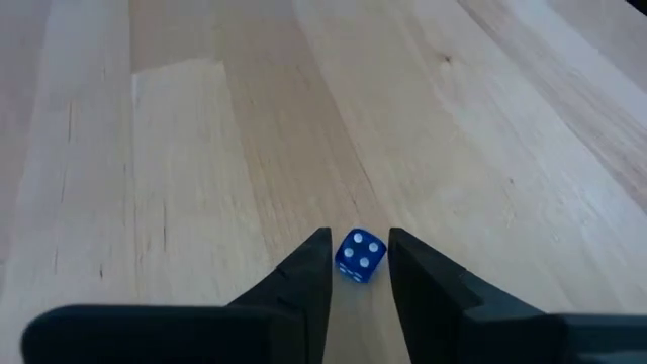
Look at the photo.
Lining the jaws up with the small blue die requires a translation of 2 mm to the right and 4 mm down.
